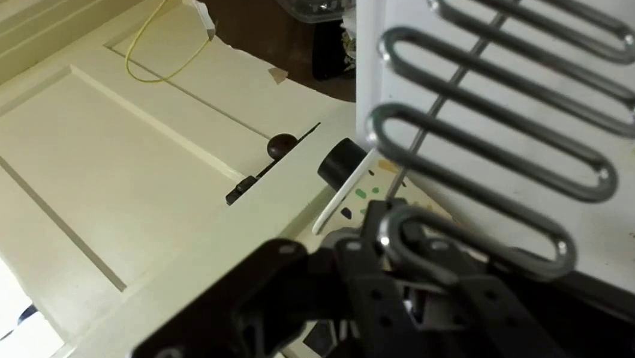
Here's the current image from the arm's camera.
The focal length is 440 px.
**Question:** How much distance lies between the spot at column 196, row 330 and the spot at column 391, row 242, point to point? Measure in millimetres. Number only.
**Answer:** 65

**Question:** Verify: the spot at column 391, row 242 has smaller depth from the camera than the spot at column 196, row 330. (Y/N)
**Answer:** N

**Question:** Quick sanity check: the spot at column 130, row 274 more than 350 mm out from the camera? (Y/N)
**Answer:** Y

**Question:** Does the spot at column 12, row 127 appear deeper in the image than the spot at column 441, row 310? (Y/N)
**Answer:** Y

